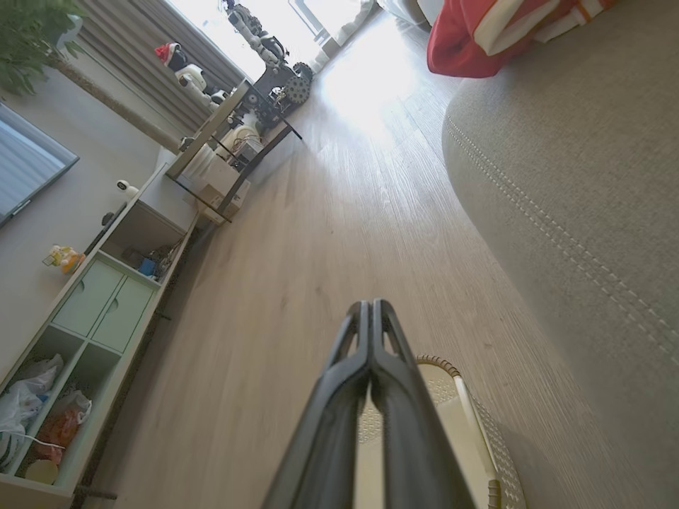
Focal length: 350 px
What's the depth of the surface at <646, 302> in this frame in millimeters? -> 146 millimeters
Looking at this photo, would you say the surface at <623, 314> is nearer to the camera than the surface at <27, 261>? True or false? -> true
Estimate, in the real 3D scene, the distance from the surface at <490, 279> to the surface at <623, 314>. In millimeters, please. -> 500 millimeters
Does the surface at <581, 343> appear deeper in the image than the surface at <490, 279>? True or false? -> false
